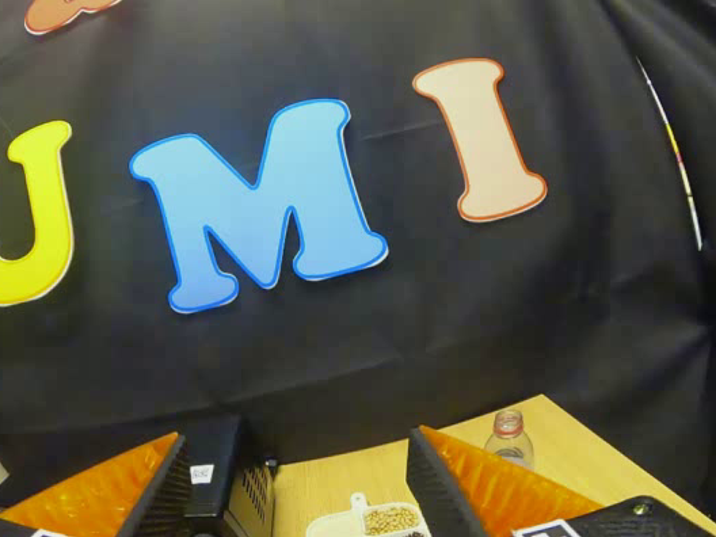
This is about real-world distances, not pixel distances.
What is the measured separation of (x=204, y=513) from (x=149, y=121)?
0.590m

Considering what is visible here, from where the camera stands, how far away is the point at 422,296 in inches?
26.08

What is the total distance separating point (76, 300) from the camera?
1.856 feet

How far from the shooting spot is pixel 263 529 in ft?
1.439

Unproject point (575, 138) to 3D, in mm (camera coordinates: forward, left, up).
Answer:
(673, -396, 252)

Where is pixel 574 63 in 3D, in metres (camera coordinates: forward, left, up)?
(0.656, -0.424, 0.423)

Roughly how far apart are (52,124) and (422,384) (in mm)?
769

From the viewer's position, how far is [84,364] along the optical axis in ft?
1.903

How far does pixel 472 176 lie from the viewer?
25.59 inches

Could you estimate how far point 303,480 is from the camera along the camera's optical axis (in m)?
0.617

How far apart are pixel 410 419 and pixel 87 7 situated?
38.92 inches

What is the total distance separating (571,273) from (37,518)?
0.782m

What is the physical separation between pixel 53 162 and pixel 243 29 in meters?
0.385

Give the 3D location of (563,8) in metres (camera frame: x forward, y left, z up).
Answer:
(0.643, -0.438, 0.568)

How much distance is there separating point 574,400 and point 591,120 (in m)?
0.586

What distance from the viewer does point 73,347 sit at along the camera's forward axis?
0.573 m

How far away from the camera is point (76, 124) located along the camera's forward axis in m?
0.534

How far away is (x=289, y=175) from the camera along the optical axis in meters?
0.601
